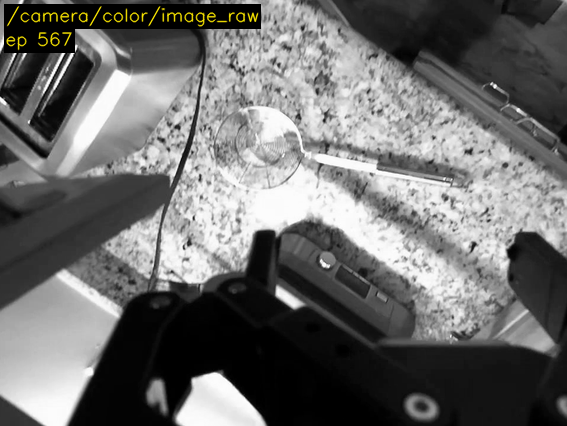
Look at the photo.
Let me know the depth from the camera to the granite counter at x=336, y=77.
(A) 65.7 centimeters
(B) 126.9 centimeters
A
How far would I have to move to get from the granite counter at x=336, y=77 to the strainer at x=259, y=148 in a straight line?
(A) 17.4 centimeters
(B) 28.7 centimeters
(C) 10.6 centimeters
A
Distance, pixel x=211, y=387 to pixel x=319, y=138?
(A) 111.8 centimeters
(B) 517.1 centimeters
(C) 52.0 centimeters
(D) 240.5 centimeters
C
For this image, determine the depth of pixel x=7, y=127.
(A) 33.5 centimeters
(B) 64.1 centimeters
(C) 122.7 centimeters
B
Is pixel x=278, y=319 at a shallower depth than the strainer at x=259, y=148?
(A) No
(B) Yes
B
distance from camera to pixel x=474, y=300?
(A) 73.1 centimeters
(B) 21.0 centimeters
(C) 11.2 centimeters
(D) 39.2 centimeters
A
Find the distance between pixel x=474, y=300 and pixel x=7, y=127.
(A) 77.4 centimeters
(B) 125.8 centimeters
A
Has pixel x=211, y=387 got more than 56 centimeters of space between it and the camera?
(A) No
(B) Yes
B
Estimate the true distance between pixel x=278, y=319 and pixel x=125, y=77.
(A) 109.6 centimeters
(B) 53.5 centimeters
B
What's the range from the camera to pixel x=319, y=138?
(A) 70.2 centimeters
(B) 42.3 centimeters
A
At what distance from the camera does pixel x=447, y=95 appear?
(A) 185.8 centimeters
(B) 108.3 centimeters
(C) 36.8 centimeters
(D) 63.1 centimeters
D
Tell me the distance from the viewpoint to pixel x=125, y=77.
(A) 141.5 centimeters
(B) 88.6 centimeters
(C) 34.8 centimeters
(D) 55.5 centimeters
D
